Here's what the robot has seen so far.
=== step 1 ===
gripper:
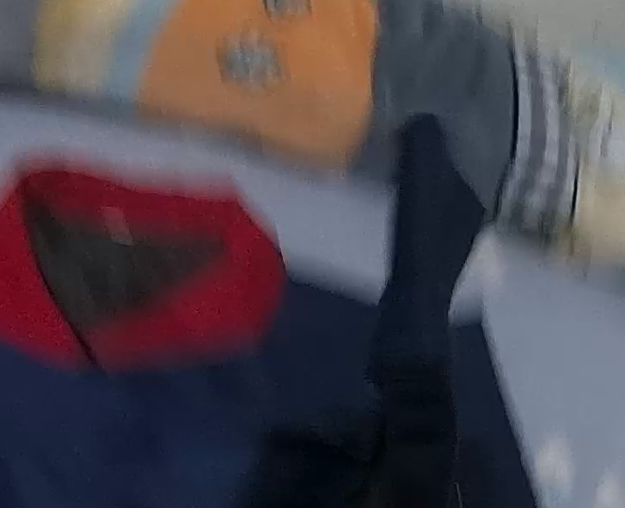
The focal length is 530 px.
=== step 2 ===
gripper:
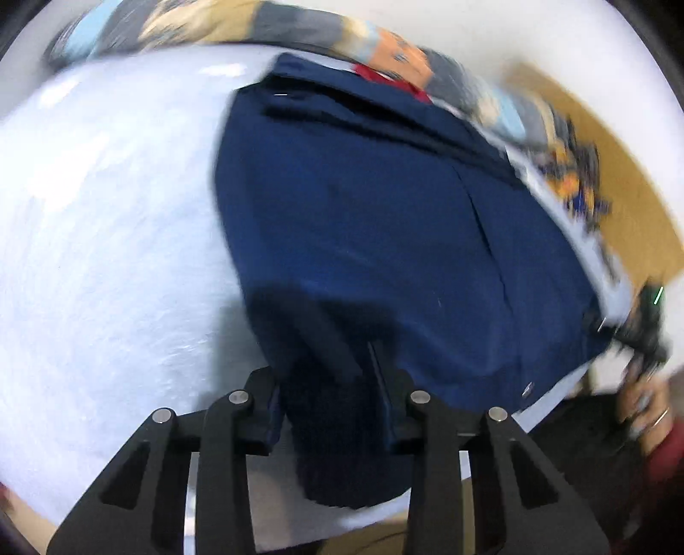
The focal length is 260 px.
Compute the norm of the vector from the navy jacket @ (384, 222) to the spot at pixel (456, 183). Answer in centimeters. 12.7 centimeters
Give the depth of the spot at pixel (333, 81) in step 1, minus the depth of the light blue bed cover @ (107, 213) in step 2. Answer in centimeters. 23.2 centimeters
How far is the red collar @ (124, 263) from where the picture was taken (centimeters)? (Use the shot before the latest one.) 26.9 centimeters
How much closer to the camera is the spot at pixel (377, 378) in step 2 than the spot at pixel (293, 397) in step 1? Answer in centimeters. 14.6 centimeters
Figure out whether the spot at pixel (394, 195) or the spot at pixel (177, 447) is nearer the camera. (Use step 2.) The spot at pixel (177, 447)
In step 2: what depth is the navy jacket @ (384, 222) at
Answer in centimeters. 17.0 centimeters
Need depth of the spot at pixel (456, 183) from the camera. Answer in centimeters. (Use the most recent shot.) 23.3 centimeters
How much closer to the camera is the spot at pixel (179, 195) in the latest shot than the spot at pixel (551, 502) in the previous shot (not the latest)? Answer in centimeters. 10.1 centimeters
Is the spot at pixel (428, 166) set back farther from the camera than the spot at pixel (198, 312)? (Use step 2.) Yep
